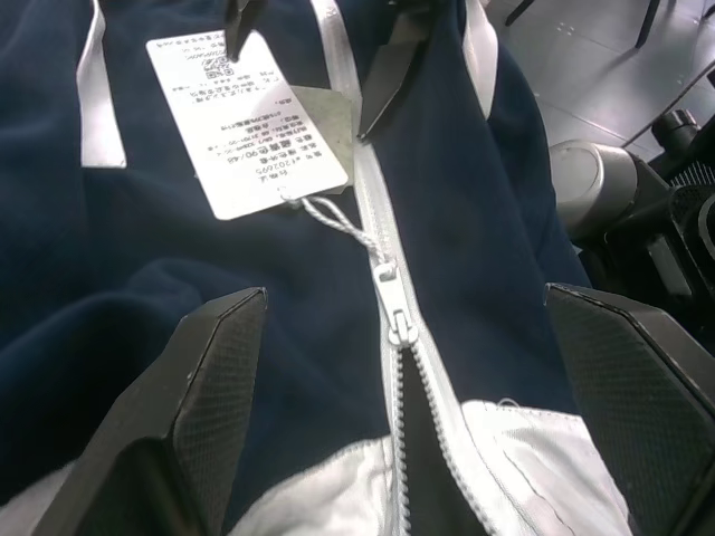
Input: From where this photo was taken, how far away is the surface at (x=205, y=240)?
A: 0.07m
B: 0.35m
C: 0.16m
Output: C: 0.16m
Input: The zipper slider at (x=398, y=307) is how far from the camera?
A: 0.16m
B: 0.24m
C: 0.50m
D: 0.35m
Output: A: 0.16m
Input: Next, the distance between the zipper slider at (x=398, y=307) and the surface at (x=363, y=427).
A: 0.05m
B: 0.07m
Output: A: 0.05m
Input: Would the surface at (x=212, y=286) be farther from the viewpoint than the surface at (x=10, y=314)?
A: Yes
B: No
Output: A: Yes
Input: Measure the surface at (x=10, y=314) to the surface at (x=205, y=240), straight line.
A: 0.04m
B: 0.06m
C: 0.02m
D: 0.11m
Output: B: 0.06m
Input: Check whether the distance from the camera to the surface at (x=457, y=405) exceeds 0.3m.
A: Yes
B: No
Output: B: No
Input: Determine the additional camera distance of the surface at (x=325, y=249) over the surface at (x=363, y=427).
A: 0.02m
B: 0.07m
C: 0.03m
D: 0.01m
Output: C: 0.03m
